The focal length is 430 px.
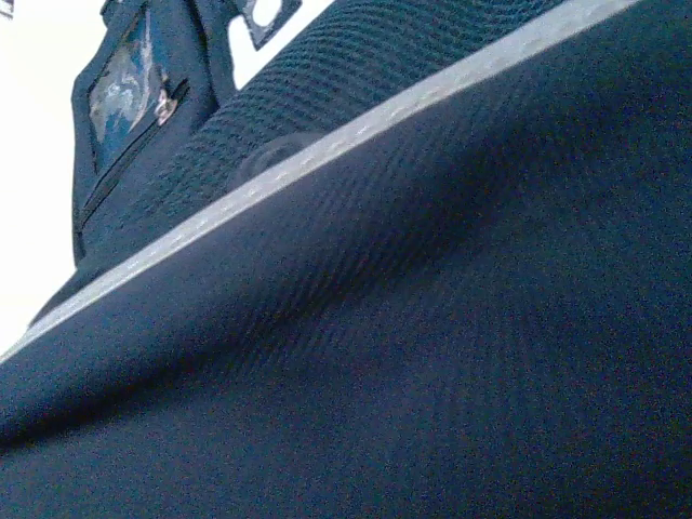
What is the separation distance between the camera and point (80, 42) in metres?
0.424

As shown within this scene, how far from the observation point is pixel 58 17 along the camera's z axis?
1.479 feet

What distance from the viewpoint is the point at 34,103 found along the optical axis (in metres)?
0.482

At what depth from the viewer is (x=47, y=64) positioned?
1.527 ft

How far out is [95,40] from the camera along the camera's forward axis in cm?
40.7
